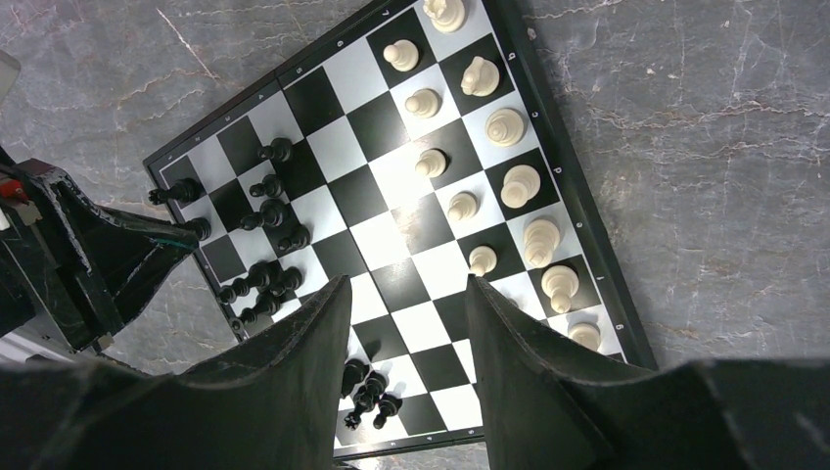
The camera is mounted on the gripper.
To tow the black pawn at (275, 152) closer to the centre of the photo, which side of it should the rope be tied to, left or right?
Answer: right
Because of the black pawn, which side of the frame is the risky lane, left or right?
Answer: left
